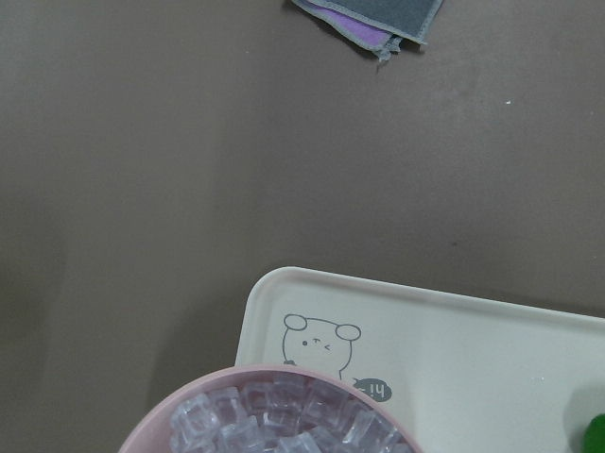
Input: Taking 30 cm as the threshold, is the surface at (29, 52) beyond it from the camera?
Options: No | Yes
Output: Yes
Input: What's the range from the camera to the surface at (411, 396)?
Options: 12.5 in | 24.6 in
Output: 12.5 in
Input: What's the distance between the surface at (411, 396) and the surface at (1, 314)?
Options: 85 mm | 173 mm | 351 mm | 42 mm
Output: 351 mm
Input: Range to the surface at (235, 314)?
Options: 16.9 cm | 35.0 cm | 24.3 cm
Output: 35.0 cm
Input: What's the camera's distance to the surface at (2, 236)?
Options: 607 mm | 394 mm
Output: 394 mm
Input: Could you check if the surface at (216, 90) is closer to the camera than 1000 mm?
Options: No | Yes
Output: Yes
